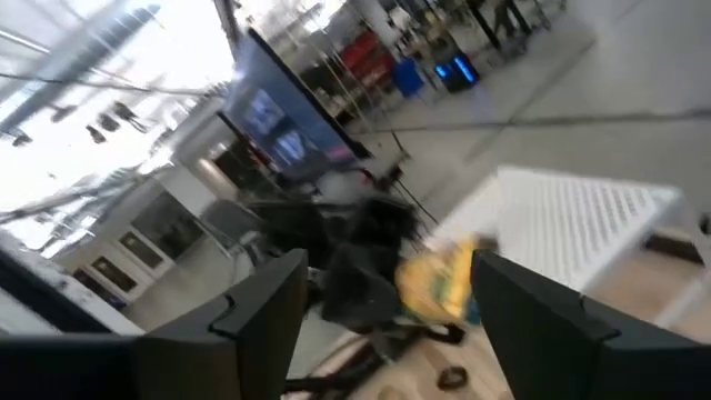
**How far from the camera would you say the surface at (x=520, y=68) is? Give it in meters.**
About 4.07 metres.

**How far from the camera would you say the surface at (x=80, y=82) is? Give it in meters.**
About 3.45 metres.

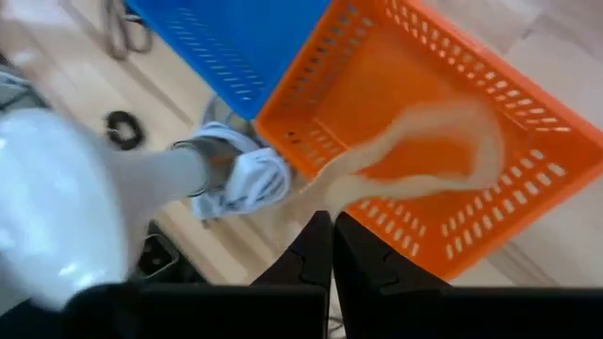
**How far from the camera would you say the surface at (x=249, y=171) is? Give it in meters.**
About 0.19 metres.

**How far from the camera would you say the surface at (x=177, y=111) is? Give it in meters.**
About 0.31 metres.

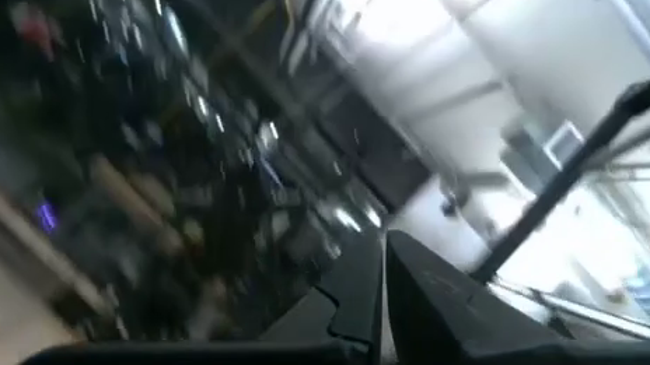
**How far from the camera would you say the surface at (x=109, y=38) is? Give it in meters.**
About 4.26 metres.

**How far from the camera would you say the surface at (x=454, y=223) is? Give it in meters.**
About 4.99 metres.

